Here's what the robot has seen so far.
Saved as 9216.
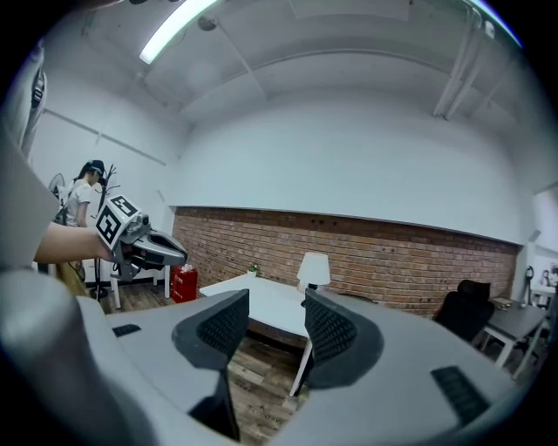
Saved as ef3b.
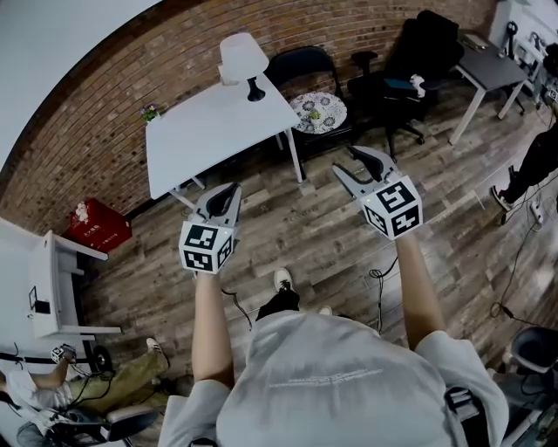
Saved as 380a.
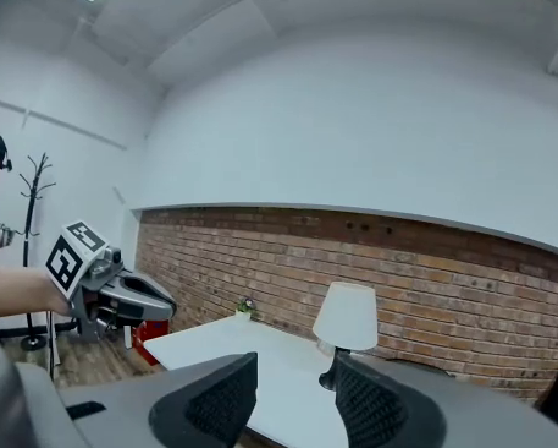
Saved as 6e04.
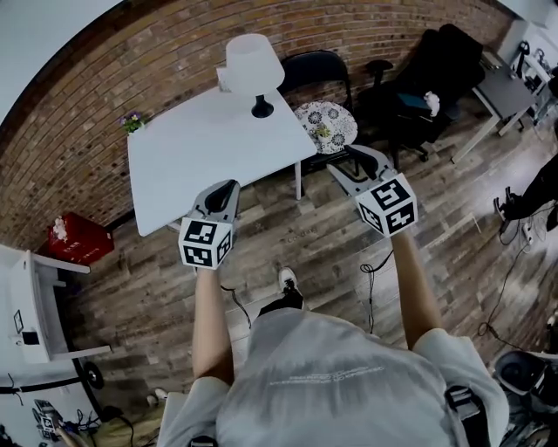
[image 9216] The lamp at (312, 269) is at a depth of 75.3 centimeters.
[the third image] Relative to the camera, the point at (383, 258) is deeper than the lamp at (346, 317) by 30.9 centimeters.
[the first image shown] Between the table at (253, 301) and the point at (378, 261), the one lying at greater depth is the point at (378, 261).
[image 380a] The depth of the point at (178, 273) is 143.6 centimeters.
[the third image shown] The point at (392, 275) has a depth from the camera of 72.6 centimeters.
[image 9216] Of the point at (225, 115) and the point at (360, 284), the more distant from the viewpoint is the point at (225, 115).
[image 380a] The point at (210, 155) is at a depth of 129.2 centimeters.
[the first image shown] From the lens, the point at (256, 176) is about 128.4 centimeters away.
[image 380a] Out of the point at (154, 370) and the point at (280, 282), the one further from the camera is the point at (154, 370).
